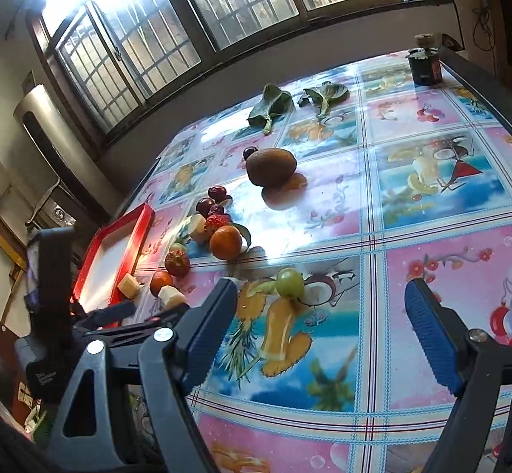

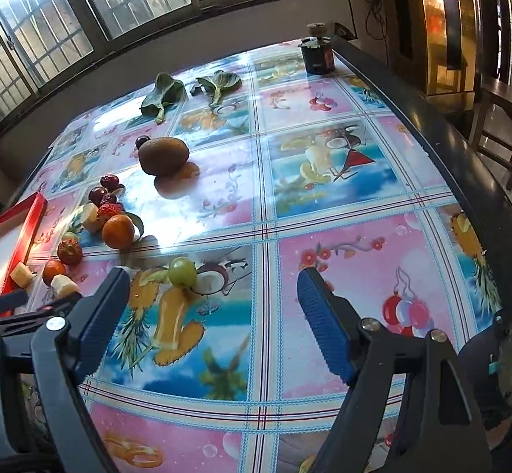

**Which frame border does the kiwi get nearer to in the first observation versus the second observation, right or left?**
Right.

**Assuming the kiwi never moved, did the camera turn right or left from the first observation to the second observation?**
Right.

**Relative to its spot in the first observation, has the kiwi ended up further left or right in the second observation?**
Left.

